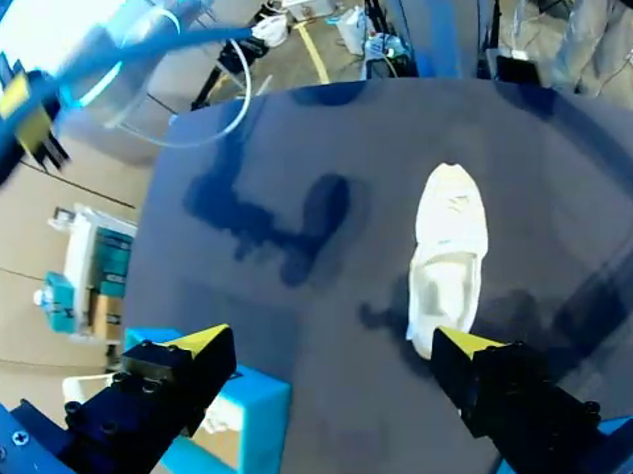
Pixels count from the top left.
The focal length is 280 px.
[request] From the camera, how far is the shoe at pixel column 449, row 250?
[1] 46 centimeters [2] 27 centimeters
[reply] 2
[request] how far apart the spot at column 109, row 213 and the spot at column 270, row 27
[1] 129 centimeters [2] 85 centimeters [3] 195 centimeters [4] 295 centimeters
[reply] 3
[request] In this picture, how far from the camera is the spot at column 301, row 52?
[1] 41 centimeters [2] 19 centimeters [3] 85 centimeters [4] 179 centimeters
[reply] 4
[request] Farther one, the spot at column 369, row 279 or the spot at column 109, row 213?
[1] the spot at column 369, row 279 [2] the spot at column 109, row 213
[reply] 2
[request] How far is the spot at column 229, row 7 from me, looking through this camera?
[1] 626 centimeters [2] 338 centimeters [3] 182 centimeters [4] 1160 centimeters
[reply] 3
